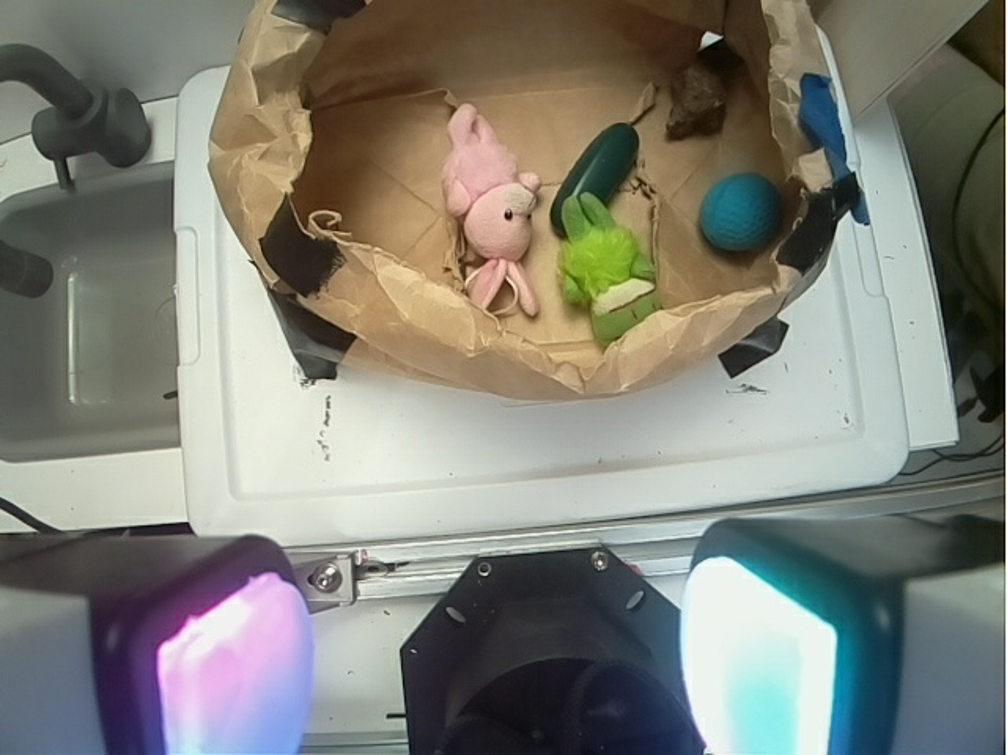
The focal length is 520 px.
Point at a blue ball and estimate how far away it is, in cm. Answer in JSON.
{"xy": [741, 209], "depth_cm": 25.8}
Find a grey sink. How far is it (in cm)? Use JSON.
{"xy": [79, 316], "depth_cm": 36.8}
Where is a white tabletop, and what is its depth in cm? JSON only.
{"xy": [520, 458], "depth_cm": 28.7}
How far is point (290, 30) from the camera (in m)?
0.196
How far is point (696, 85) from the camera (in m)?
0.271
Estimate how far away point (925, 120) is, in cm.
38.7
